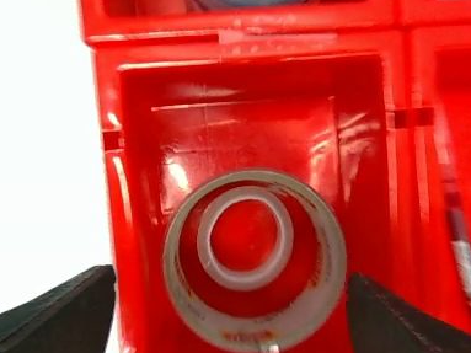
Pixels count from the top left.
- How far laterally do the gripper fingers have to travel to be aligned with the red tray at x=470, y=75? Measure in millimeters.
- Just about 112 millimeters to the right.
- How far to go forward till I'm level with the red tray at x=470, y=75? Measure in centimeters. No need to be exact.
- The red tray at x=470, y=75 is 12 centimeters ahead.
